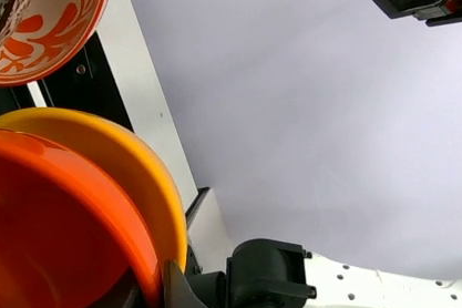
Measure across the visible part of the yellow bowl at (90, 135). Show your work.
Physical span ≈ 7.6 cm
Edge pixels: (33, 109), (185, 228)
Span in pixels = √((185 - 33)² + (228 - 109)²) = 193 px
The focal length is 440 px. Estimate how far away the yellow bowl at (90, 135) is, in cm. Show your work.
Distance = focal length · physical span / span in pixels = 440 · 7.6 / 193 = 17.3 cm
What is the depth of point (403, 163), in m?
0.643
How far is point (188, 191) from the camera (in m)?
0.665
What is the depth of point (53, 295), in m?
0.168
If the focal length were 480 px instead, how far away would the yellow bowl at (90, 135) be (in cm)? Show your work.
Distance = focal length · physical span / span in pixels = 480 · 7.6 / 193 = 18.9 cm
